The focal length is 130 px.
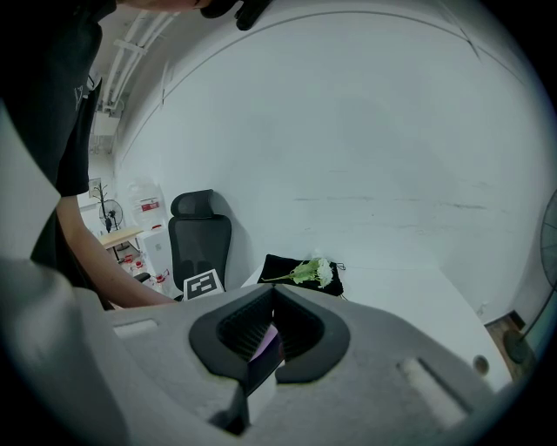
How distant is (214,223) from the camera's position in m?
0.645

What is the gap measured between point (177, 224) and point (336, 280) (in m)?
0.927

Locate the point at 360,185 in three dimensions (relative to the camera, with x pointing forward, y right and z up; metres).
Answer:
(0.452, 0.320, 0.140)

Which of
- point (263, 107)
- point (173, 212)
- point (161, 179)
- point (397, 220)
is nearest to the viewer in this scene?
point (397, 220)

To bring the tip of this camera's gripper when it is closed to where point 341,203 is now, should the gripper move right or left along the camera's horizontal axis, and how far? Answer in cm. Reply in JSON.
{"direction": "right", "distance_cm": 26.1}

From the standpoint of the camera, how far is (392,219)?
41.9cm

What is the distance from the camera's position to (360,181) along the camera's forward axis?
0.449m

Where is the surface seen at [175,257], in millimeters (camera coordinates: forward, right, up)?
(736, -690, -238)

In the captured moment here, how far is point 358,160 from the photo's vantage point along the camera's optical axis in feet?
1.438

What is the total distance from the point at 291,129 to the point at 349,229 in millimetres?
503

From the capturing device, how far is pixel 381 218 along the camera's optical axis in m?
0.437

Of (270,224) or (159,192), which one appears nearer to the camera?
(270,224)

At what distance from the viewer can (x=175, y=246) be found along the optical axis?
733 mm

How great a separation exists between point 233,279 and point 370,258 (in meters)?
0.786

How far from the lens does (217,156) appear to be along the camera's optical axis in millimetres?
693

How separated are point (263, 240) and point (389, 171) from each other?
2.099 feet

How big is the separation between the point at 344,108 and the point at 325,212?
453mm

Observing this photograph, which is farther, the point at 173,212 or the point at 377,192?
the point at 173,212

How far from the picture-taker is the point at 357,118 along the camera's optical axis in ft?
1.311

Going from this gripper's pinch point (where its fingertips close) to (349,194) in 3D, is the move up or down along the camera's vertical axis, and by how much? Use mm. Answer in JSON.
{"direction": "up", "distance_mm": 161}

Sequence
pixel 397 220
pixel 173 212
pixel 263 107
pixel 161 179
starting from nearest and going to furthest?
pixel 397 220, pixel 263 107, pixel 173 212, pixel 161 179

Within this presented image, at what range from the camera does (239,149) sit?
63.2 centimetres

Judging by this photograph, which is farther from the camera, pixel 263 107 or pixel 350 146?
pixel 263 107

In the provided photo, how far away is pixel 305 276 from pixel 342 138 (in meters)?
0.566

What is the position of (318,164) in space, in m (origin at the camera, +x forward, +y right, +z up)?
(0.505, 0.165, 0.239)

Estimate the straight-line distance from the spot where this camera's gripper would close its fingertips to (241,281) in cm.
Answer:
78.3

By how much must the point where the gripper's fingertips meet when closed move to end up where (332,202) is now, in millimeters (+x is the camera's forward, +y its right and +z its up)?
(402, 230, 132)
